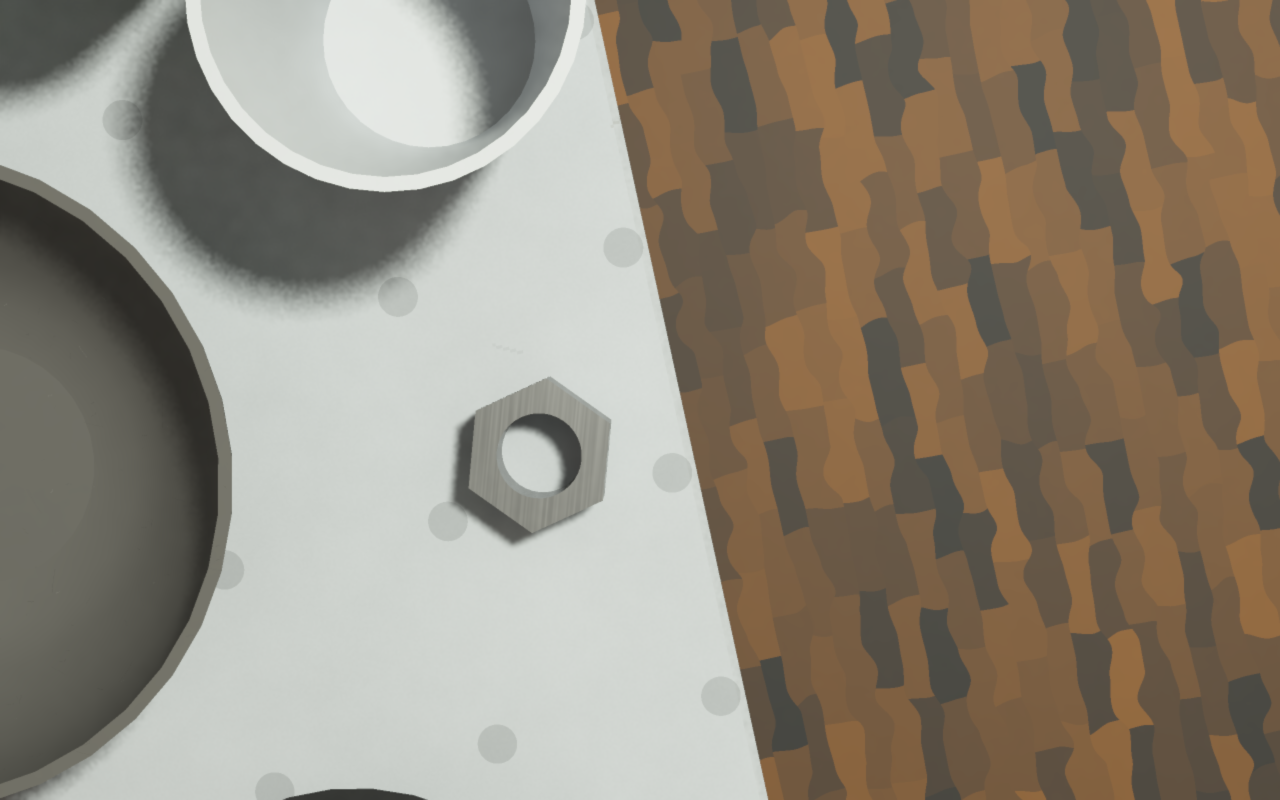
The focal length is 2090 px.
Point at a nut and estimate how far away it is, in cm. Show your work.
Position in the image: (520, 498)
Endpoints: (469, 487), (610, 422)
Size in the image = sqrt((610 - 469)^2 + (487 - 422)^2) = 155 px
True size: about 3.7 cm
Distance = focal length * true size / size in the image = 2090 * 3.7 / 155 = 49.9 cm
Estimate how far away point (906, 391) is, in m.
1.280
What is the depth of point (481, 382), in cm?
51.2
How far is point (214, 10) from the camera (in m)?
0.432
